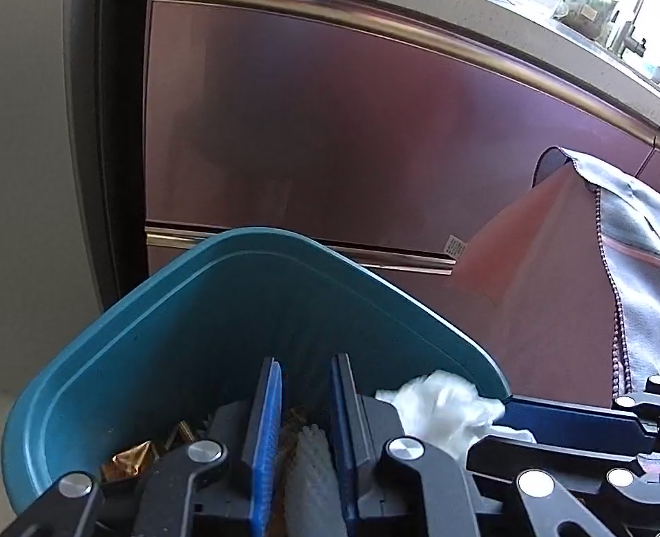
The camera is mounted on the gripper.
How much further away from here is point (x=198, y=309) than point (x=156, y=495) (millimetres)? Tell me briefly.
162 millimeters.
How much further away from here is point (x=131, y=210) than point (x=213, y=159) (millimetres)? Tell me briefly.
88 millimeters.
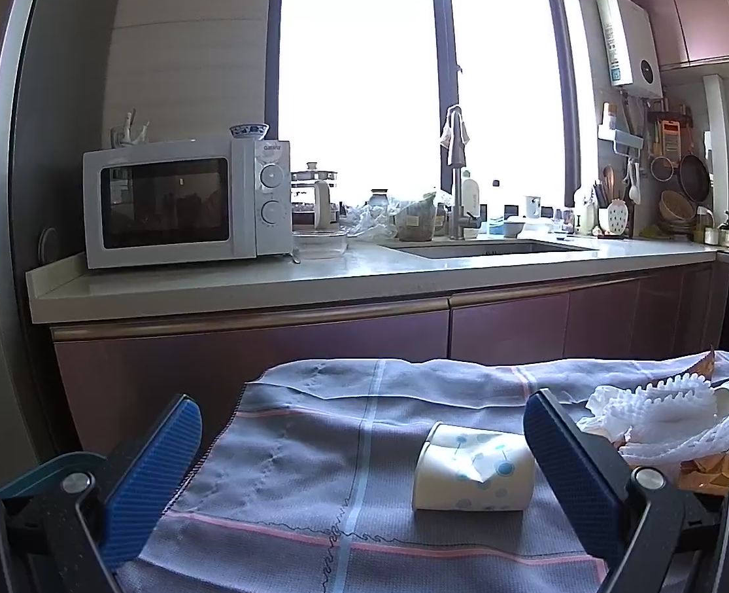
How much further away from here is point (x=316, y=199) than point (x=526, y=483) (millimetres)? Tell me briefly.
819 millimeters.
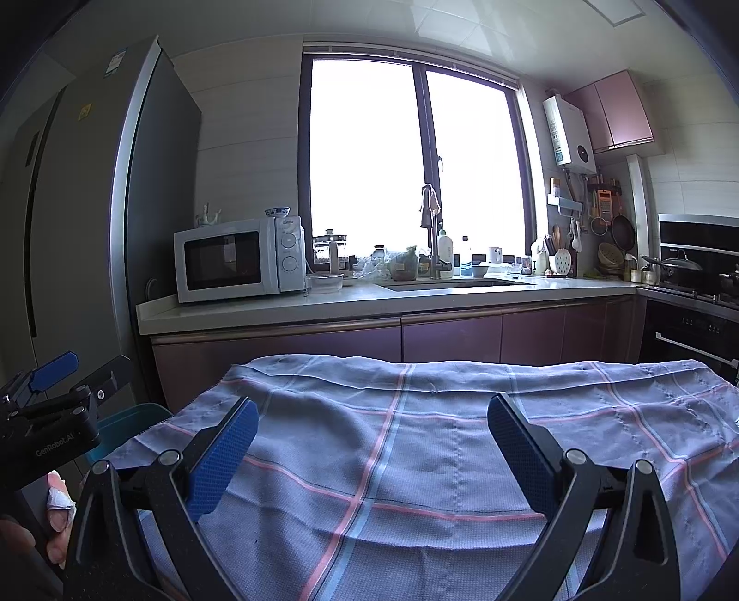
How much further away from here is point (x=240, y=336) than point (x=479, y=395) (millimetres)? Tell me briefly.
309 millimeters.
